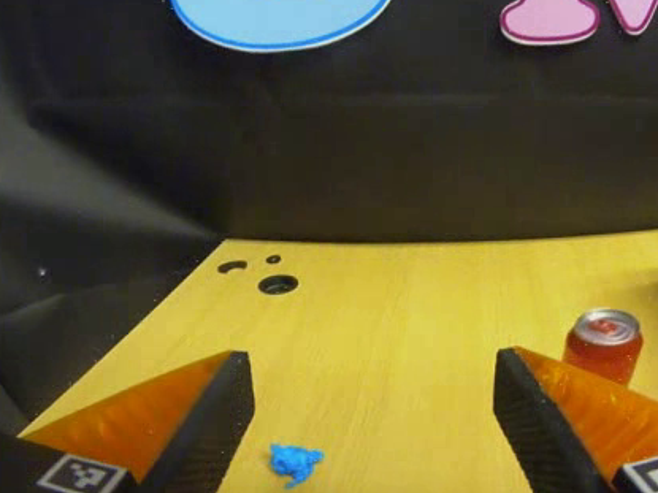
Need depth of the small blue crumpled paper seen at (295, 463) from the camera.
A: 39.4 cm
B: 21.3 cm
A: 39.4 cm
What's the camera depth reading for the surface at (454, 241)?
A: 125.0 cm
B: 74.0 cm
B: 74.0 cm
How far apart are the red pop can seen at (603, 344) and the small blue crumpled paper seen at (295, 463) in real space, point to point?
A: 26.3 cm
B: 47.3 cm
A: 26.3 cm
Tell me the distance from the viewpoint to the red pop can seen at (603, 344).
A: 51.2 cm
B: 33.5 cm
B: 33.5 cm
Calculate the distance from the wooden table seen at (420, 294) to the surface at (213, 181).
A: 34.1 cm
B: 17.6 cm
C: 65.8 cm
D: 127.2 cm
A: 34.1 cm
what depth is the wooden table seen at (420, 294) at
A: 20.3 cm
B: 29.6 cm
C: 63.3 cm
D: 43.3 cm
C: 63.3 cm
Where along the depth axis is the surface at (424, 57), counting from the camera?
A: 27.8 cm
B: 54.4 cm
B: 54.4 cm
